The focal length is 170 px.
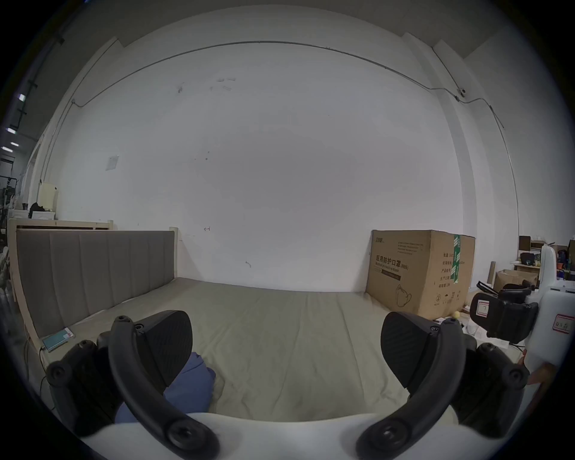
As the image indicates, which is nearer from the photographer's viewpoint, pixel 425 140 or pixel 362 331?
pixel 362 331

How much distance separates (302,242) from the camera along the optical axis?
1.205 metres

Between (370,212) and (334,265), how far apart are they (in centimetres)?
50.7

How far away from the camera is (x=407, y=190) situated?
125.9 cm

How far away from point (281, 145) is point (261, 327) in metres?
1.195

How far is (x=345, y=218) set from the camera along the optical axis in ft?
4.024

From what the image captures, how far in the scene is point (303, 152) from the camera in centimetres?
120.6

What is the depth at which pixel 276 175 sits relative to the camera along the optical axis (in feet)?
3.918

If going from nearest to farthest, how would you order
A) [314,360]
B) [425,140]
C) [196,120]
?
[314,360] < [196,120] < [425,140]

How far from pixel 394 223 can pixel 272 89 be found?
5.221 feet

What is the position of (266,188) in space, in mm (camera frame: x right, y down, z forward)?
(-149, -302, 1190)

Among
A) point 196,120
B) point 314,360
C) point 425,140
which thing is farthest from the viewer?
point 425,140

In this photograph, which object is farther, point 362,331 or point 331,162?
point 331,162

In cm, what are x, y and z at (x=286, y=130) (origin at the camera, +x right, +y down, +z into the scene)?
(-1.3, -79.6, 119.9)

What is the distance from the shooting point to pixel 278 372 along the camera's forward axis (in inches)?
15.22

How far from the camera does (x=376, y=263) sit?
1132 millimetres

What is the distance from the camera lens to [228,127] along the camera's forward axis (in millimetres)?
1168

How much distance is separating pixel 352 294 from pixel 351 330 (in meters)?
0.533

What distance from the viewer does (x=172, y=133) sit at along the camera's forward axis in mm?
1130

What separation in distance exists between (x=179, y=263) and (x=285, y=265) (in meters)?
0.825

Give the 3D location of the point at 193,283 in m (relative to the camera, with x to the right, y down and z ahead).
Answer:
(-0.661, 0.374, 1.048)

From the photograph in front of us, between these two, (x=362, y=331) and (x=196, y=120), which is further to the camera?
(x=196, y=120)

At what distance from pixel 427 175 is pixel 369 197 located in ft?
2.679
